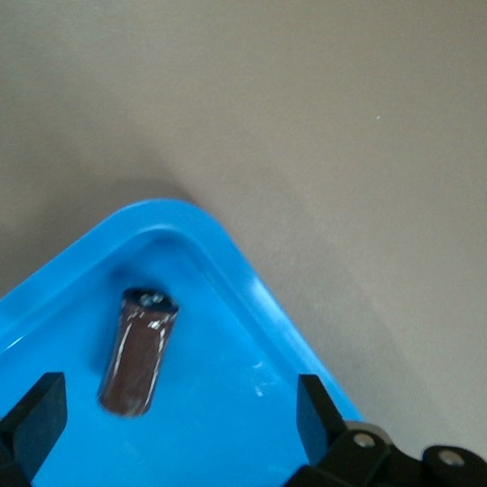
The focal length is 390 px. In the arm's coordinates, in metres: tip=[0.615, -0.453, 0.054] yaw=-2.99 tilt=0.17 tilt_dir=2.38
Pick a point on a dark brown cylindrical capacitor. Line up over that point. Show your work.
Dark brown cylindrical capacitor: at (149, 311)
Going straight down, the gripper lands at: (176, 335)
Offset right in the picture ≈ -0.013 m
Offset up in the picture ≈ 0.025 m
Picture right, in the arm's axes = (cos(yaw), sin(yaw)) = (cos(-2.99), sin(-2.99)) = (-0.989, -0.151)
Picture up, in the arm's axes = (-sin(yaw), cos(yaw)) = (0.151, -0.989)
Move = offset right · picture right + offset up · picture up = -0.013 · (-0.989, -0.151) + 0.025 · (0.151, -0.989) = (0.017, -0.023) m
Goal = tip + move = (0.615, -0.453) + (0.017, -0.023) = (0.632, -0.476) m
Length of the move = √(0.017² + (-0.023)²) = 0.029 m
Already lined up (within 0.02 m)? 0.029 ≥ 0.02, so no
